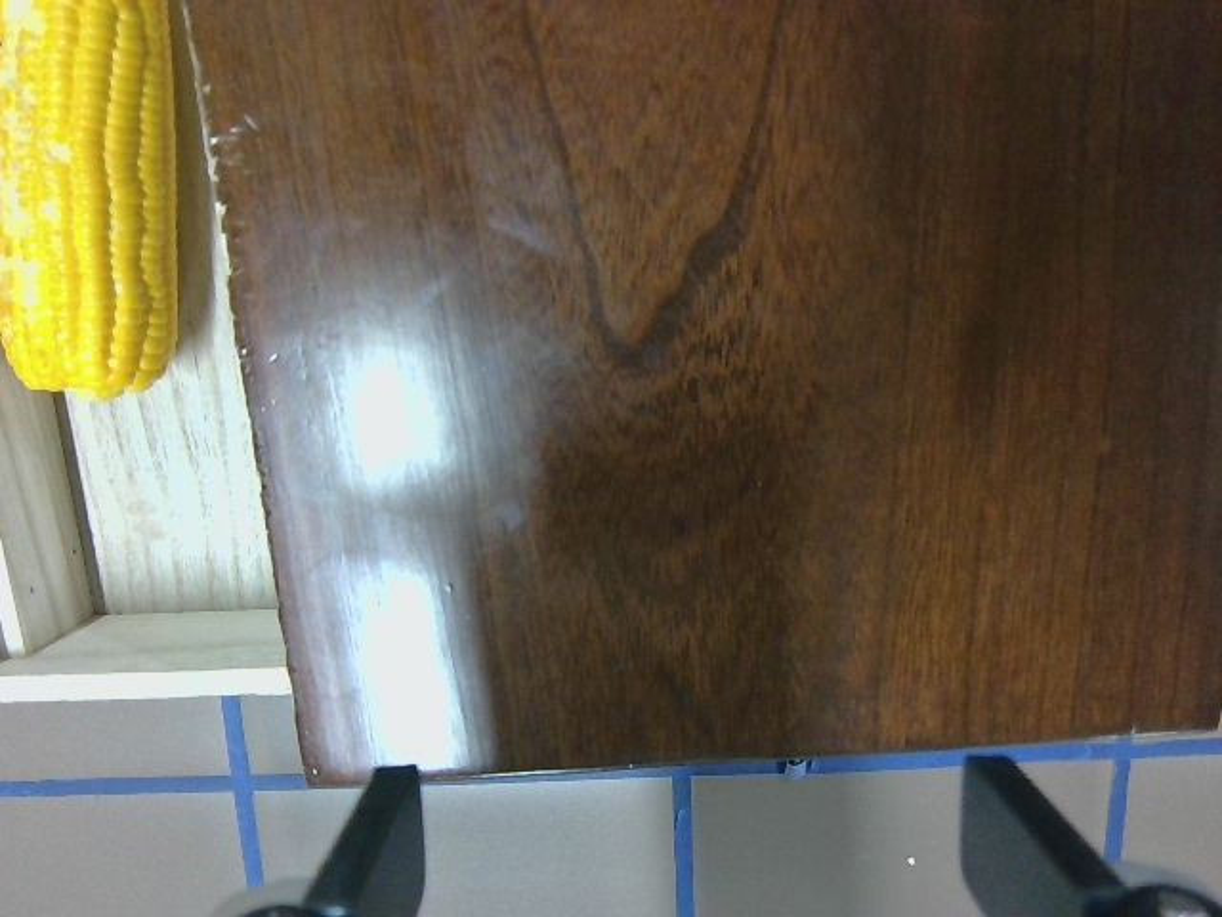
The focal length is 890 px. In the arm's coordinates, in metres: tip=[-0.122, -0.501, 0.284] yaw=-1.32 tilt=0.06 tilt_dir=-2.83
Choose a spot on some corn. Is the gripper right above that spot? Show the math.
Corn: pixel (86, 94)
Spot straight below the gripper: (662, 621)
Offset right in the image ≈ -0.163 m
Offset up in the image ≈ 0.148 m
Image right, in the arm's axes = (cos(yaw), sin(yaw)) = (cos(-1.32), sin(-1.32)) = (0.248, -0.969)
Image up, in the arm's axes = (-sin(yaw), cos(yaw)) = (0.969, 0.248)
Move = offset right × image right + offset up × image up = -0.163 × (0.248, -0.969) + 0.148 × (0.969, 0.248) = (0.103, 0.195) m
Goal = tip + move = (-0.122, -0.501) + (0.103, 0.195) = (-0.019, -0.306) m
Length of the move = √(0.103² + 0.195²) = 0.221 m
Lined up (within 0.02 m)? 0.221 ≥ 0.02, so no
